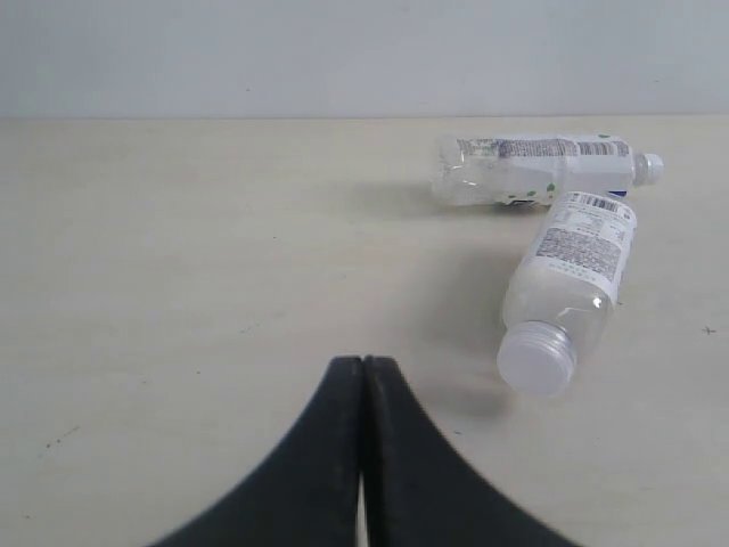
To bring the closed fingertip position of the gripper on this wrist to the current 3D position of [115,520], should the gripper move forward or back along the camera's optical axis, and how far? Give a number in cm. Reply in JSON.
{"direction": "forward", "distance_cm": 15.2}

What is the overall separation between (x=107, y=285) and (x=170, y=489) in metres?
0.180

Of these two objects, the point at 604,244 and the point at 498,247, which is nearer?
the point at 604,244

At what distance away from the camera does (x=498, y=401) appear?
0.336m

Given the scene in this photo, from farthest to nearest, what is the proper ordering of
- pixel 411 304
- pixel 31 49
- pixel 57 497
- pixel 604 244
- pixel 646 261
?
pixel 31 49 → pixel 646 261 → pixel 411 304 → pixel 604 244 → pixel 57 497

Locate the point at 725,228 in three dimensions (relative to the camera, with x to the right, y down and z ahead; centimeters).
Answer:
(32.4, -1.8, 50.6)

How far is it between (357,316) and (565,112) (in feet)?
1.527

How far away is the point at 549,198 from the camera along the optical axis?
499mm

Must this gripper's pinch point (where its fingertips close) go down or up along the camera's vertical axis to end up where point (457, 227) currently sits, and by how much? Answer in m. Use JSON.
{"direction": "up", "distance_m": 0.050}

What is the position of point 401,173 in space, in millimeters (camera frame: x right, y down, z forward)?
(40, -75, 567)

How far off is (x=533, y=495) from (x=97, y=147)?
52.3 centimetres

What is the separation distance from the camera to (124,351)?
35.8 centimetres

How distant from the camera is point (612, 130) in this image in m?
0.677

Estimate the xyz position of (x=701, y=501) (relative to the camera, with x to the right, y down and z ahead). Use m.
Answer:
(0.173, 0.130, 0.289)

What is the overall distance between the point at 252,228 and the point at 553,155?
0.264 metres

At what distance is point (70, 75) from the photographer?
60.8 centimetres

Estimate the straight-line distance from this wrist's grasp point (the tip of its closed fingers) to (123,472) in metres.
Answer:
0.228

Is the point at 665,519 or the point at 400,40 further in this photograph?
the point at 400,40

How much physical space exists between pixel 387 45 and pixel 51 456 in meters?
0.511

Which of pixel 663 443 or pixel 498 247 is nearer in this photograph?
pixel 663 443

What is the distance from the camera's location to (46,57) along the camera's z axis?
0.594 m

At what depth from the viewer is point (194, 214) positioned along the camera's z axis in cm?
49.0

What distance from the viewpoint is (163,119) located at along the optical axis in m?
0.652

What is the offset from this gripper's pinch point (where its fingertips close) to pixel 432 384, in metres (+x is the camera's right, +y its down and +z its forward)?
(0.041, 0.052, 0.225)

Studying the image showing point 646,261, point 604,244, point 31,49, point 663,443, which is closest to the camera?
point 663,443

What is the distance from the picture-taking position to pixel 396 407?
0.093 metres

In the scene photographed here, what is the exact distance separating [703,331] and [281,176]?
0.377 metres
